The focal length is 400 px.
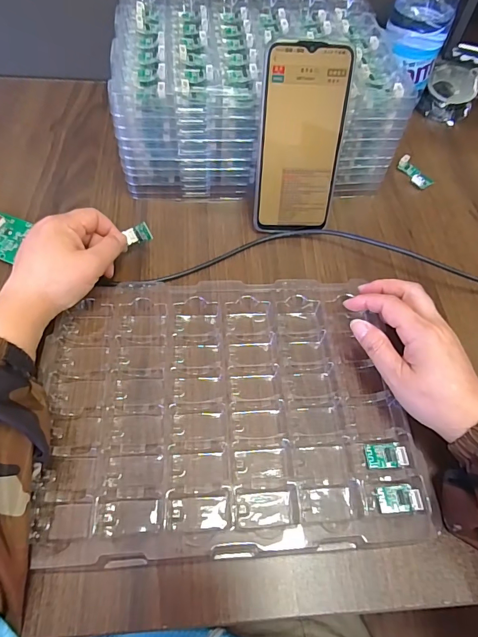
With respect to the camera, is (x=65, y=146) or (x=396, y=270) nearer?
(x=396, y=270)

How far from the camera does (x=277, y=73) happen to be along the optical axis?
331 mm

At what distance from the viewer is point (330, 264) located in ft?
1.31

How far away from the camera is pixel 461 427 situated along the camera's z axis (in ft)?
0.89

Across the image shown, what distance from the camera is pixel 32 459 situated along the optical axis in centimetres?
25.2

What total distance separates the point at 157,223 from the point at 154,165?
0.06 meters

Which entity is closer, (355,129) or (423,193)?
(355,129)

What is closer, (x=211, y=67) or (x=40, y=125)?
(x=211, y=67)

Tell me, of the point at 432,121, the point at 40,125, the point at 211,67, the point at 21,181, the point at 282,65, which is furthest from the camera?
the point at 432,121

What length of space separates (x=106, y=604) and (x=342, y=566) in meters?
0.15

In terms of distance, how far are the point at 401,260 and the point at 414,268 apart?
1.6 centimetres

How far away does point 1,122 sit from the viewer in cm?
47.0

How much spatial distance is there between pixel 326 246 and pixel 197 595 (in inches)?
12.48

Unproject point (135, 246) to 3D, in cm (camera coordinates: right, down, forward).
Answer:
(-10.1, -7.0, 38.9)

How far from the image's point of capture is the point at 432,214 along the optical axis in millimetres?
445

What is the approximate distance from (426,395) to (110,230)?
0.956 ft

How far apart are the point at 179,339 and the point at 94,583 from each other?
0.584ft

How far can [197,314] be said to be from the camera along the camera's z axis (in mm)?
361

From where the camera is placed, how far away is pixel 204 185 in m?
0.43

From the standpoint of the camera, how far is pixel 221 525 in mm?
269

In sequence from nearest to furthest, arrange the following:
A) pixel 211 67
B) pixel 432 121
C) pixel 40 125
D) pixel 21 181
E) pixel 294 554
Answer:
pixel 294 554, pixel 211 67, pixel 21 181, pixel 40 125, pixel 432 121

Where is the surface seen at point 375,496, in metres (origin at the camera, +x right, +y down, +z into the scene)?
(0.098, 0.128, 0.288)

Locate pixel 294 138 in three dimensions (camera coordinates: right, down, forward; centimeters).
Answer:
(5.0, -16.3, 36.2)
